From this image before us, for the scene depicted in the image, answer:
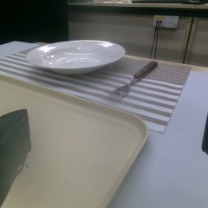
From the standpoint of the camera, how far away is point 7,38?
0.964 metres

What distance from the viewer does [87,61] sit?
0.441m

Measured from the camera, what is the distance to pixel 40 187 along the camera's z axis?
16.0 centimetres

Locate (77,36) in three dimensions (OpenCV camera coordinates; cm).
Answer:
(-23.1, -59.3, 163.2)

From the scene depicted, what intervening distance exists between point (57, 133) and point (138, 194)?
11.3 centimetres

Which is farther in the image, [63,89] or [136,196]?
[63,89]

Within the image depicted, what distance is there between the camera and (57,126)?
23.4 centimetres

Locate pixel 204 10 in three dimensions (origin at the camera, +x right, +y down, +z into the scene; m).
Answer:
(0.598, -0.563, 1.134)

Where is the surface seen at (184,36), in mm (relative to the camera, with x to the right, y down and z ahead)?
(579, -493, 1372)

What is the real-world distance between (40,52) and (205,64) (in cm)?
132.0

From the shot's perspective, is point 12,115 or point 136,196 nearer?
point 12,115

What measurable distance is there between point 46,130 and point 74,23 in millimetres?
1549

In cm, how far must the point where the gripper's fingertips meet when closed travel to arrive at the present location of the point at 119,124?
12.5

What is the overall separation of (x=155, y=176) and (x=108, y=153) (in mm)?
49

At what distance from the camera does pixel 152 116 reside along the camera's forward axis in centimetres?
25.6

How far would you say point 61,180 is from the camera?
166 mm

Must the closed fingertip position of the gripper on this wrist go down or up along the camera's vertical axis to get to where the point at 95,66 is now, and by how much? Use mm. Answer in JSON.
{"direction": "up", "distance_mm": 73}

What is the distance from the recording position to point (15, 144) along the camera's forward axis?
75 mm

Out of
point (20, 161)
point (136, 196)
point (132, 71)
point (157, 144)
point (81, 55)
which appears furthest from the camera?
point (81, 55)

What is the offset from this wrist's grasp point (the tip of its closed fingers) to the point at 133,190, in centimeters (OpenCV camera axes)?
(2.0, 6.8, 5.0)

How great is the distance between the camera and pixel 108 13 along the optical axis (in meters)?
1.458

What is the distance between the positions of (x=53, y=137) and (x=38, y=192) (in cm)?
7.0

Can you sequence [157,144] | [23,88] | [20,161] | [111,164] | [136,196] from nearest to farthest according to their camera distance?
[20,161] < [136,196] < [111,164] < [157,144] < [23,88]

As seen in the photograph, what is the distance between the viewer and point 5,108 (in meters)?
0.272

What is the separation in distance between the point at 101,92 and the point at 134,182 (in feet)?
0.580

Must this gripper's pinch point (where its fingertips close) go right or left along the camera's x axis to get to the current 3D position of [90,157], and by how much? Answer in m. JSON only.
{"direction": "left", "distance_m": 0.020}

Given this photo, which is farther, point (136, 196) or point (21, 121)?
point (136, 196)
